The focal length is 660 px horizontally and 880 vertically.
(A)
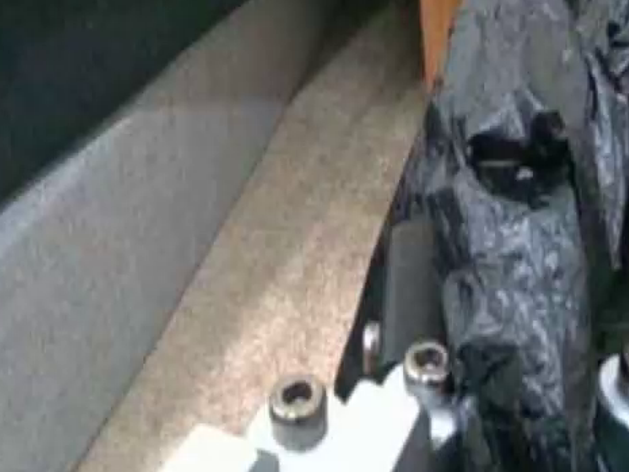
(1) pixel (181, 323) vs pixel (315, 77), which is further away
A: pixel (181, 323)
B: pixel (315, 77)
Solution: B
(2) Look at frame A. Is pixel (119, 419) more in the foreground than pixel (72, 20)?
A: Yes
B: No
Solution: B
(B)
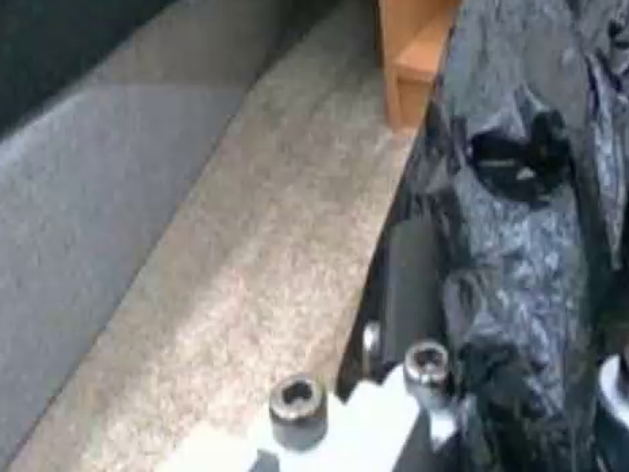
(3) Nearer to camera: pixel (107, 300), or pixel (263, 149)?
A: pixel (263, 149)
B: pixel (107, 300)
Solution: B
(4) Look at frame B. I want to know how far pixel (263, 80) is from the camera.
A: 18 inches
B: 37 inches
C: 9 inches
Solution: B
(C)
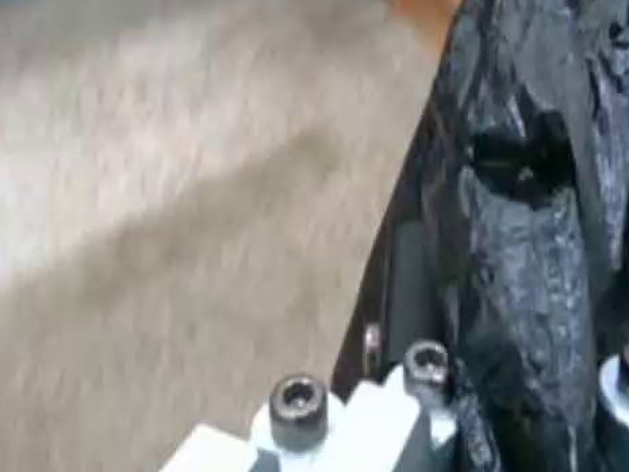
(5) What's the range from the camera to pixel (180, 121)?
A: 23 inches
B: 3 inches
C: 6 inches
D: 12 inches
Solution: A
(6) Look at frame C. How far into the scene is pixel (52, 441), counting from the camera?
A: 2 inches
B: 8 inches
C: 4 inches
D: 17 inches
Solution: D
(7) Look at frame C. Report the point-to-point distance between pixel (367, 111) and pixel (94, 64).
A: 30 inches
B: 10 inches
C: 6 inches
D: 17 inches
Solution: B
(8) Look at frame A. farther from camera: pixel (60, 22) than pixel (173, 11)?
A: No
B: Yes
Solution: A
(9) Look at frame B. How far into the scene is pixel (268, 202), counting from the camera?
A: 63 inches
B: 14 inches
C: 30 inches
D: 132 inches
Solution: C
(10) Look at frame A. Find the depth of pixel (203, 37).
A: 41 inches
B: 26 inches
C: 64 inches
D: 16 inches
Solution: B
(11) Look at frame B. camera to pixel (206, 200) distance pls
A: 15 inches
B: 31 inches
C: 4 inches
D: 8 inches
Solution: B
